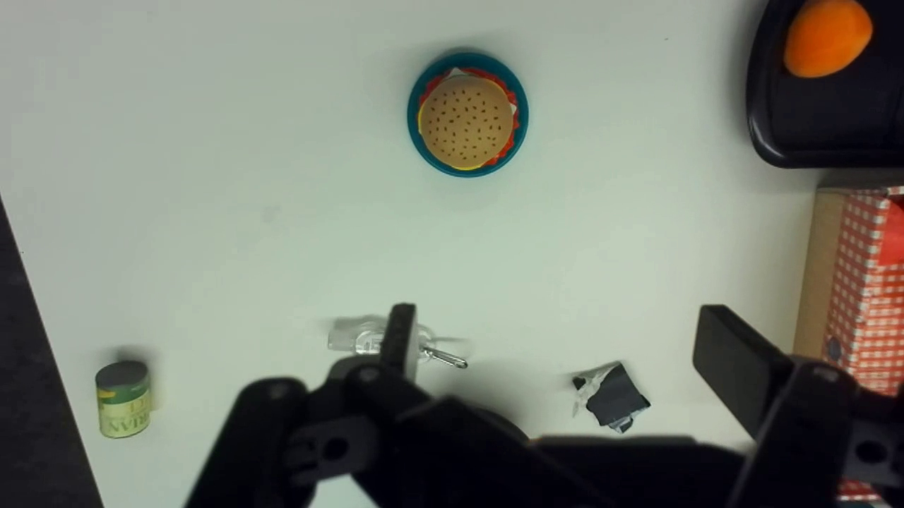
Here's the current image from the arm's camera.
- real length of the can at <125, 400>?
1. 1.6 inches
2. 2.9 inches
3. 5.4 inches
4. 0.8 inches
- 2
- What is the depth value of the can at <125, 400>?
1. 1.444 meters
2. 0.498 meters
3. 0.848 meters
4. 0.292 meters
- 2
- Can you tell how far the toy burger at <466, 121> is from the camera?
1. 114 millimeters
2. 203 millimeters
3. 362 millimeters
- 3
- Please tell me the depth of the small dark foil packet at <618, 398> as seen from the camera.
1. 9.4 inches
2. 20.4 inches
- 2
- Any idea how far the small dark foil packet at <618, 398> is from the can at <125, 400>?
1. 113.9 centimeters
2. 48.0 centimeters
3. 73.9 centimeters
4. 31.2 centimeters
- 2
